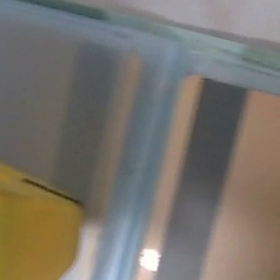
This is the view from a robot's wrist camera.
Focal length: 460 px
Need the farther of the spot at pixel (48, 33) and the spot at pixel (261, 232) from the camera. Return JSON.
Answer: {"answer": "spot at pixel (48, 33)"}
Give me the range from the camera to the spot at pixel (103, 249). I need it in cm. No need to be exact. Return JSON.
Answer: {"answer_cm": 14}
Camera distance of the spot at pixel (5, 1) in cm? No need to be exact. Return JSON.
Answer: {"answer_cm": 16}
Is it the spot at pixel (202, 166) or the spot at pixel (75, 174) that's farther from the camera? Return JSON.
Answer: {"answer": "spot at pixel (75, 174)"}
What's the distance to the spot at pixel (181, 274) from the camera position in cm? No need to be exact. Return JSON.
Answer: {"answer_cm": 13}
How far apart are the spot at pixel (48, 33) and the spot at pixel (75, 174) in real space, point to point in cm? No need to be exact. Return JSON.
Answer: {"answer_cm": 4}
The spot at pixel (5, 1) to the spot at pixel (202, 166), how far in cm? No need to be exact. Return JSON.
Answer: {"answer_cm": 8}
Compute the norm of the vector from the spot at pixel (103, 249) to the spot at pixel (261, 232). I need it in cm. No need to be exact. Return JSON.
Answer: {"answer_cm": 5}
